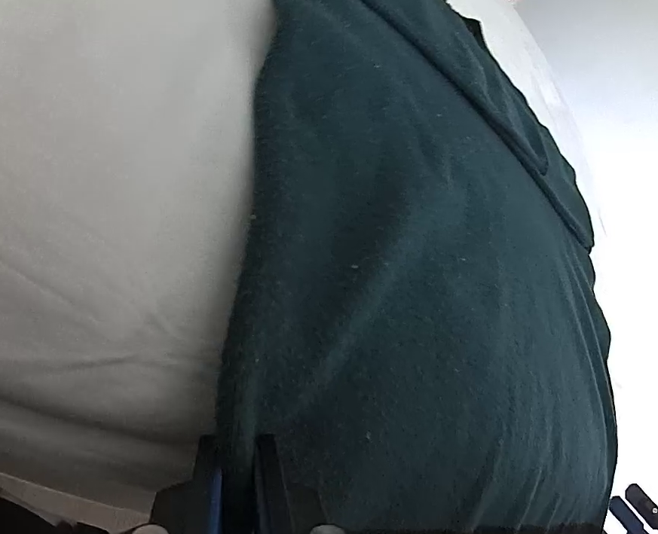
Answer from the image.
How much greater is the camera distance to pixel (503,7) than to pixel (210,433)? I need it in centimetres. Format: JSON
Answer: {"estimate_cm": 93.2}
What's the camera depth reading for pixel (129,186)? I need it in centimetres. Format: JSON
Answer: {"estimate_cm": 11.1}
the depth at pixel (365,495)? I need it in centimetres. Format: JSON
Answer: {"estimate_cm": 14.1}
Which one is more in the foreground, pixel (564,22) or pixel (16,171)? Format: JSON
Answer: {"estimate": "pixel (16,171)"}
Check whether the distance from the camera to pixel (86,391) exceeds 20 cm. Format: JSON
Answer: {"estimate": false}
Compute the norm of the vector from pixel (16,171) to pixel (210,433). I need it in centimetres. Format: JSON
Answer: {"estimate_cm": 8.5}
